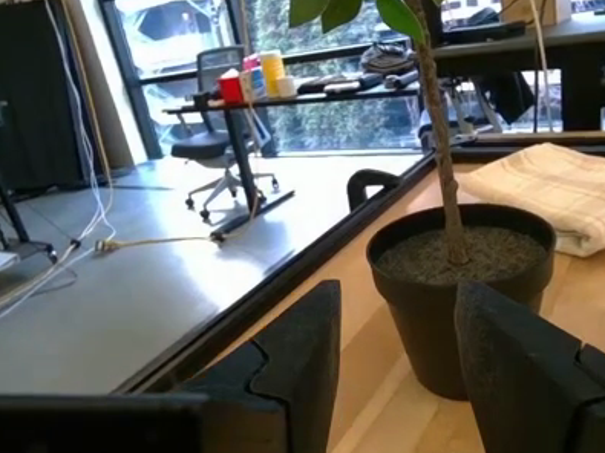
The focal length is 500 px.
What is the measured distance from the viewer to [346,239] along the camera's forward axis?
58.6cm

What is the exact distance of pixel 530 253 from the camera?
1.017 feet

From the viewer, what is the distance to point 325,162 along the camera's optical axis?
3.952 metres

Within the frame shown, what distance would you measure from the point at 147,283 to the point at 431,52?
2.483 m

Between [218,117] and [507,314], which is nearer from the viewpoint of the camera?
[507,314]

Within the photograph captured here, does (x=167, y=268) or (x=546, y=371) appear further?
(x=167, y=268)

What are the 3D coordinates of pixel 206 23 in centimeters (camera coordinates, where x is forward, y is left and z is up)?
(410.3, 77.6, 165.4)

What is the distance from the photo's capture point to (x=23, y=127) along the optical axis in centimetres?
420.2

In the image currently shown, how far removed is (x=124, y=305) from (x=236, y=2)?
8.407ft

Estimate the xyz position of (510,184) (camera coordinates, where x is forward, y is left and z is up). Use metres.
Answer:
(0.530, -0.232, 0.047)

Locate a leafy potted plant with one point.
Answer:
(460, 290)

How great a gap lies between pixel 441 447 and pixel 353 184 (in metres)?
0.488

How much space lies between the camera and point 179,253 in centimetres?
285.2

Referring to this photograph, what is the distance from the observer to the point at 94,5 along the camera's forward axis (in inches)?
169.66

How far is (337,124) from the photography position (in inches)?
147.82

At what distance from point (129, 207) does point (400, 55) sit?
2388 millimetres

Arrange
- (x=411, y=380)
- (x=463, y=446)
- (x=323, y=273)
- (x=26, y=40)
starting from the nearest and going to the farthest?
(x=463, y=446) < (x=411, y=380) < (x=323, y=273) < (x=26, y=40)

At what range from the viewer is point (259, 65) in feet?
8.661
